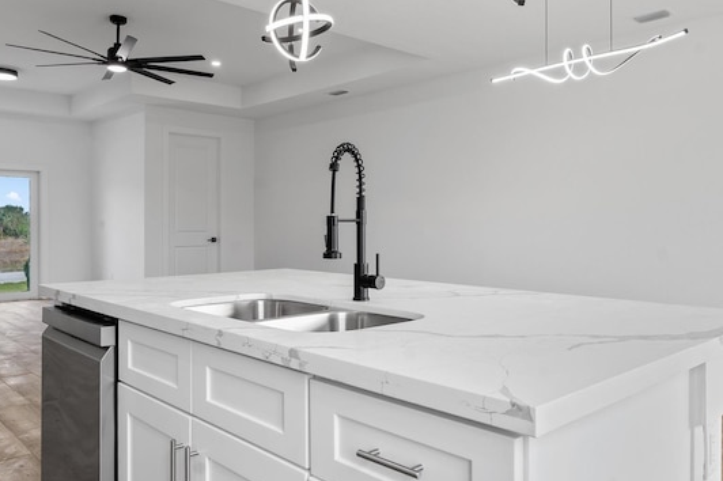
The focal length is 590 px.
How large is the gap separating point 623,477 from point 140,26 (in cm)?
522

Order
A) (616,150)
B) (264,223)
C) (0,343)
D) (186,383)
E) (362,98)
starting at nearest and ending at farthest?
(186,383), (616,150), (0,343), (362,98), (264,223)

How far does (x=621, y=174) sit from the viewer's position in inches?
177

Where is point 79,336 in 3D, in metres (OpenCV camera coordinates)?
(-0.87, 0.30, 1.85)

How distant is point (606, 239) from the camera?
4.61 meters

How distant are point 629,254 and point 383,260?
8.62 ft

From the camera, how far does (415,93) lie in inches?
235

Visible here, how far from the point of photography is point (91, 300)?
1840mm

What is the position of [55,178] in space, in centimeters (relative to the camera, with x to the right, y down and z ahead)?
(-436, -88, 850)

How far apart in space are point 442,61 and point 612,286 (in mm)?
2378

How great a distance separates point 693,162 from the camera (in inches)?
163

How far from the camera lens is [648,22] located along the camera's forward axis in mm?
4178

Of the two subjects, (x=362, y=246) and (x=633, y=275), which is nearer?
(x=362, y=246)

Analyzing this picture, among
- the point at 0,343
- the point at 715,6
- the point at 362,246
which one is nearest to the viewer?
the point at 362,246

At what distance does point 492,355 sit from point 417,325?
1.06 ft

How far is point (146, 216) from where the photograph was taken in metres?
7.40

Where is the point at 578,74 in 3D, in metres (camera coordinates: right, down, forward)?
(1.81, -1.39, 4.86)

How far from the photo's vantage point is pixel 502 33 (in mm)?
4420

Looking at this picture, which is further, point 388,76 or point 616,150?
point 388,76

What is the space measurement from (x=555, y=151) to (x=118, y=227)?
580cm

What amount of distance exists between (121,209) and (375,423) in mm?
7685

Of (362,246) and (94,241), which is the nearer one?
(362,246)

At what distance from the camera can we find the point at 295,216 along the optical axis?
755 cm
